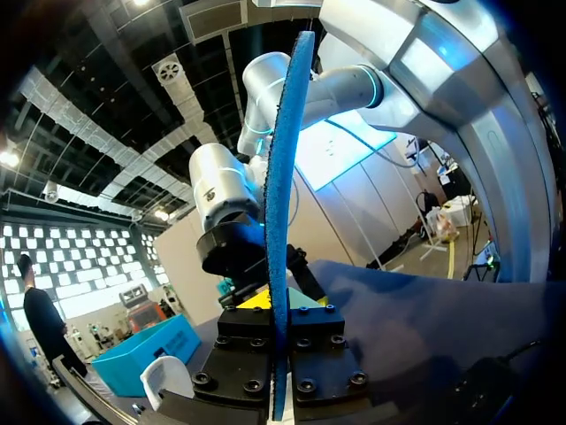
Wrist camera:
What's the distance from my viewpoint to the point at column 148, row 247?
~5.79m.

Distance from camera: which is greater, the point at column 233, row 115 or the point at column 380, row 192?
The point at column 233, row 115.

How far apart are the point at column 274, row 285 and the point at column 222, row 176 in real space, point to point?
~0.25m.

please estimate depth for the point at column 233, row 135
~5.70m.

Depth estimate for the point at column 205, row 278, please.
~2.27m.

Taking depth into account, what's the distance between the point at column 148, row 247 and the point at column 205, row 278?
~5.41m.

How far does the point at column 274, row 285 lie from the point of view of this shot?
~0.07m.

